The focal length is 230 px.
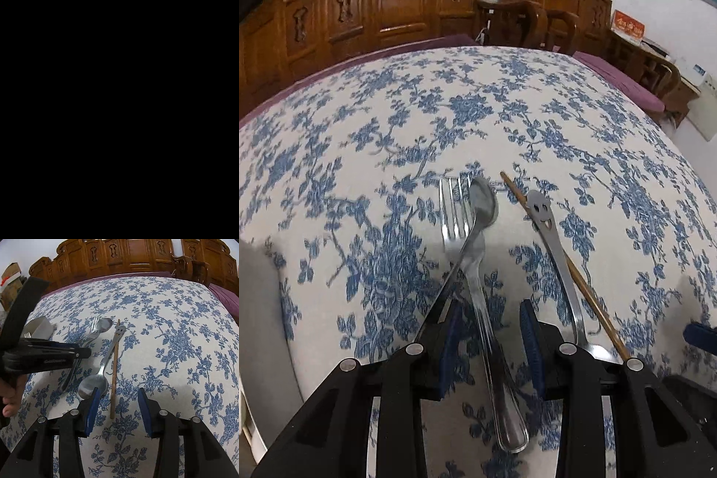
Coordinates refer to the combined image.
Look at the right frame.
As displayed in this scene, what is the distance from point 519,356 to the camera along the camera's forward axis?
11.9 cm

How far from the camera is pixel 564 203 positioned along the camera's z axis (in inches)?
6.72

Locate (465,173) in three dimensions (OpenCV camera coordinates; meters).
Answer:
(-0.011, -0.053, 0.177)

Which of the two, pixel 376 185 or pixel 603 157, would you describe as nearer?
pixel 376 185

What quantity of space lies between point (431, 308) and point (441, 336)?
0.04 meters

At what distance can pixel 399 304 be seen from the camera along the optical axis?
0.420 feet

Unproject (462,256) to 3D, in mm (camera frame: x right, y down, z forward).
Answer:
(-10, 12, 145)

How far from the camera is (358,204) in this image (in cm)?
15.7

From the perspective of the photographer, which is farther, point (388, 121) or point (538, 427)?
point (388, 121)

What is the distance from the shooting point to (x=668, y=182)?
210 millimetres

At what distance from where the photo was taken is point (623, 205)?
179 millimetres

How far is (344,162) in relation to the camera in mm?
178

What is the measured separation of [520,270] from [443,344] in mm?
76

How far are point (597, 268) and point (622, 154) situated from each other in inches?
6.42

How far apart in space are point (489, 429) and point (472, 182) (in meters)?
0.17

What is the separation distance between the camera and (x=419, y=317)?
0.412 feet

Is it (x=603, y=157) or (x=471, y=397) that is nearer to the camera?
(x=471, y=397)
